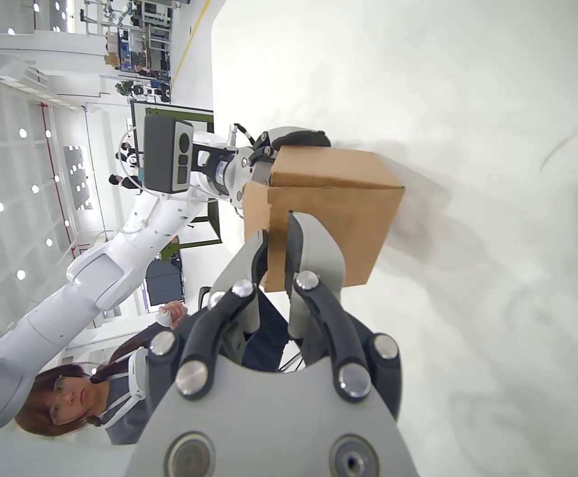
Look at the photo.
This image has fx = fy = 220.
> Estimate how far the spot at (414,390) lies from the spot at (270,158) in the physical scene. Tell me briefly.
I get 0.262 m.
> How much farther away does the spot at (104,152) sit than the spot at (443,178)? Tell me briefly.
5.024 m farther.
> Is the spot at (184,25) set back farther from the camera than the spot at (414,390)?
Yes.
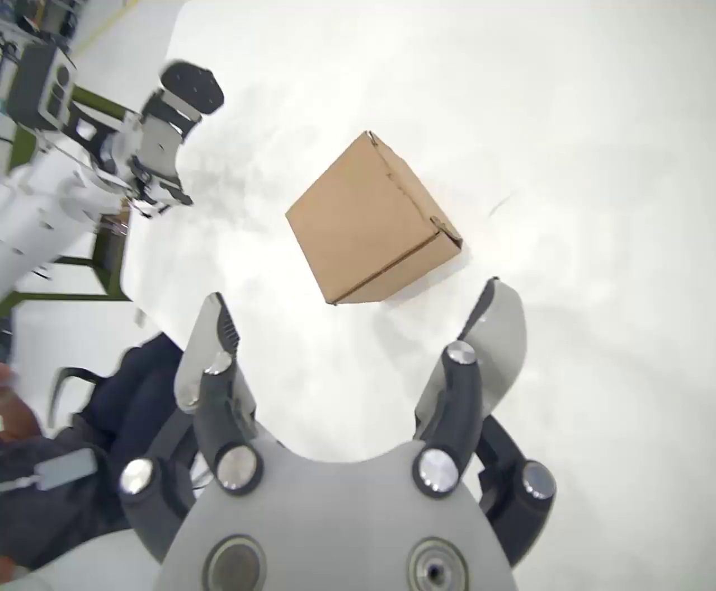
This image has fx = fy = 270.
> Estimate how far the spot at (356,421) lies from the spot at (410,73) in the physical scene. Tell me briefly.
I get 0.338 m.
> How much farther away does the spot at (204,294) sit than the spot at (273,373)? Tell me briefly.
0.072 m farther.
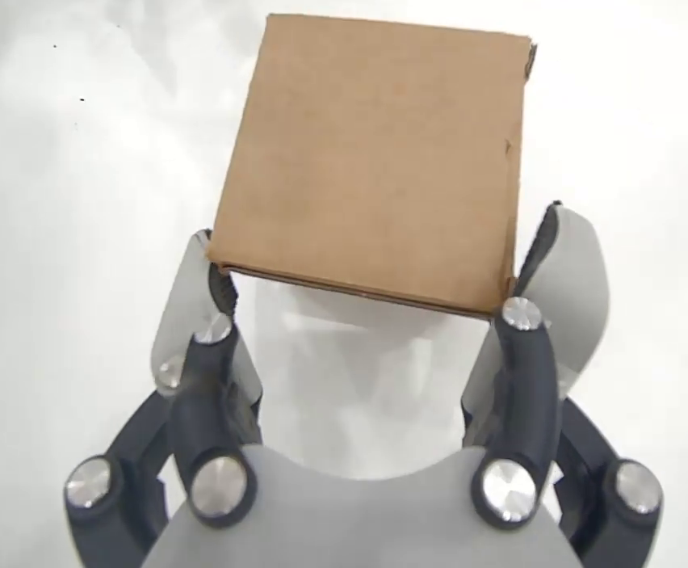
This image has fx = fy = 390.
> Estimate how far the spot at (643,166) lies from the spot at (335,388) in the physical scene. Tell me briefly.
I get 0.194 m.
> How much farther away does the spot at (421,363) sit than the spot at (437,166)? Tell me briefly.
0.081 m farther.
